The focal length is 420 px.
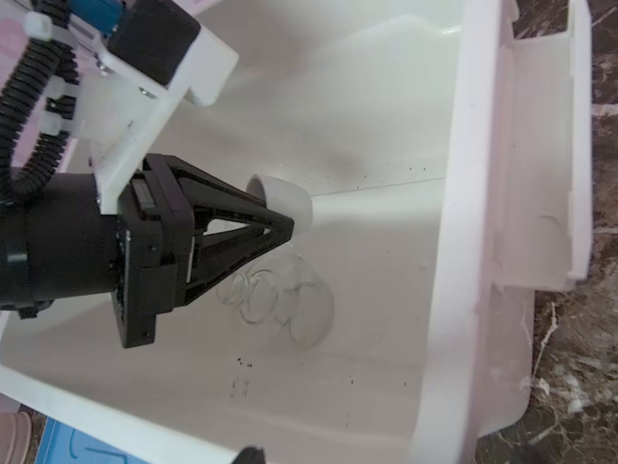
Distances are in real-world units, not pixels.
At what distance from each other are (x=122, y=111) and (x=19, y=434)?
593 mm

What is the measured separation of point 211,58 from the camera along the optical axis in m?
0.203

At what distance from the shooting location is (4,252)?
0.648 ft

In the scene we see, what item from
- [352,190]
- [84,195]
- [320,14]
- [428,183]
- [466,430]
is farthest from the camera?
[352,190]

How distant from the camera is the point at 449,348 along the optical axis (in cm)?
9.9

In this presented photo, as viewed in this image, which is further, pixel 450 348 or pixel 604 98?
pixel 604 98

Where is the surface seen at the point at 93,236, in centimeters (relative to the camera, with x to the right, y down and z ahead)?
(-9.6, 0.2, 21.2)

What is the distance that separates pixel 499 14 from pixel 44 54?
0.170m

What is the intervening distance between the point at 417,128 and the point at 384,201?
2.55 inches

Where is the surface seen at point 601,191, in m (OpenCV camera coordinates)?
(0.187, -0.024, 0.237)

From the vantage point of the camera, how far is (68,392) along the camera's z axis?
0.224m

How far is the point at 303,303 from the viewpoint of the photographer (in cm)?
36.3

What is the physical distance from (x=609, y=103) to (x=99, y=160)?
0.994 feet

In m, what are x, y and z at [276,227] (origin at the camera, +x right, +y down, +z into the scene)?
(-0.018, -0.002, 0.275)

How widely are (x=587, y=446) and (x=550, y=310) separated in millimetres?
72

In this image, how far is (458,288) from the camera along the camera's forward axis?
102 millimetres

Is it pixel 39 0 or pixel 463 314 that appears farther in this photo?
pixel 39 0

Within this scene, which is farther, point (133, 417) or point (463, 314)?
point (133, 417)

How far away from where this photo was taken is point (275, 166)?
0.417 m

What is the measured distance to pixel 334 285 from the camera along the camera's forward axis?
13.91 inches

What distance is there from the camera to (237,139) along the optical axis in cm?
39.0

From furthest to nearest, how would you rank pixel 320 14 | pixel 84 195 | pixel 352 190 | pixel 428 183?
pixel 352 190 → pixel 428 183 → pixel 320 14 → pixel 84 195

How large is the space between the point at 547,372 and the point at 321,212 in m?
0.231
